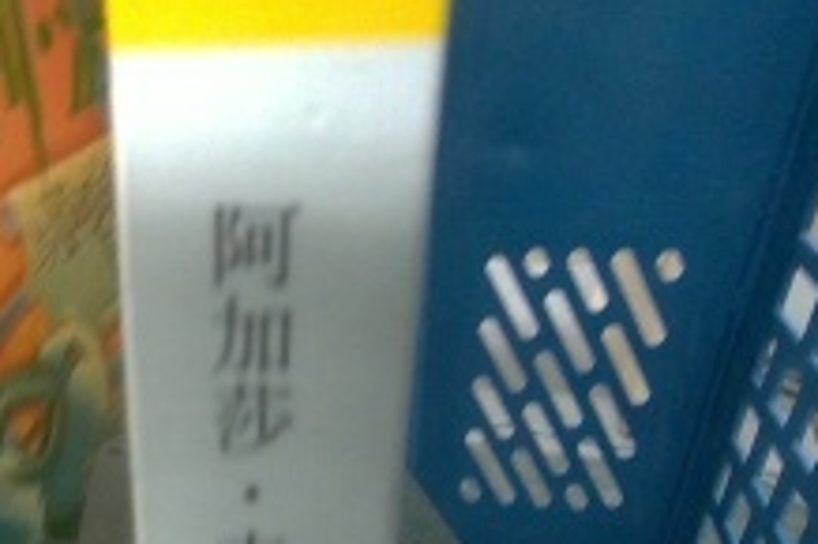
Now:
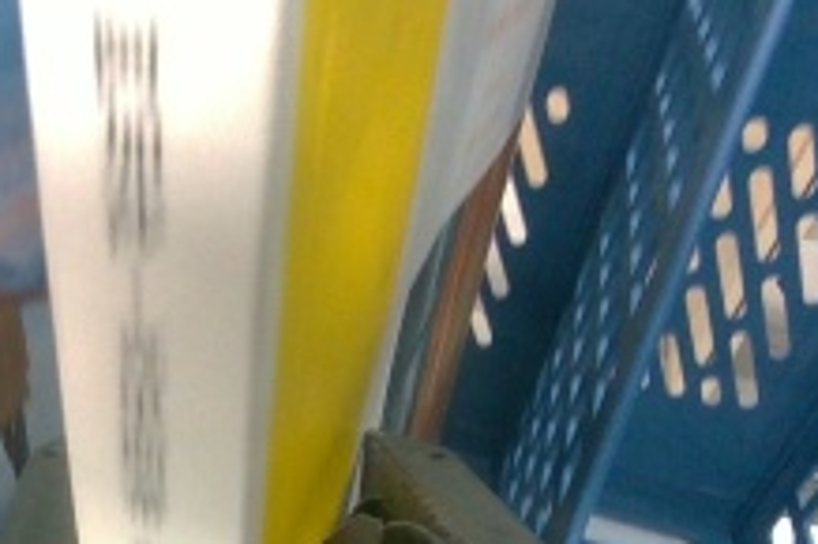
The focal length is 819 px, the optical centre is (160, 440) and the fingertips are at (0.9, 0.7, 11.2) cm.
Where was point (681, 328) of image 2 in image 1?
[529, 442]
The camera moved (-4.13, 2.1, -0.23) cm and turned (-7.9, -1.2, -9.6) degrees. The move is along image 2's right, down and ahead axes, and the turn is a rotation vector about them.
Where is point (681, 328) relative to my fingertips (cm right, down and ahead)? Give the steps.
Match in image 1: (529, 442)
Lens distortion: small
Without the rotation = (529, 442) rotated by (7.9, 1.2, 9.6) degrees = (555, 393)
Parallax in x = 555 - 681 = -126 px
Pixels from centre = 555 - 160 = 395 px
Depth = (focal length · move right - pixels from centre · move ahead) / parallax = (819 · (-4.13) - 395 · (-0.23)) / (-126) = (-3382.47 - (-90.85)) / (-126) = -3291.62 / (-126) = 26.1 cm
Right of the camera ≈ 16.8 cm
Down from the camera ≈ -3.6 cm
From the fingertips = (right, down, depth) - fingertips = (16.8, -3.6, 26.1) - (0.9, 0.7, 11.2) = (15.9, -4.3, 14.9) cm
Would closing now pinch that exact spot? no
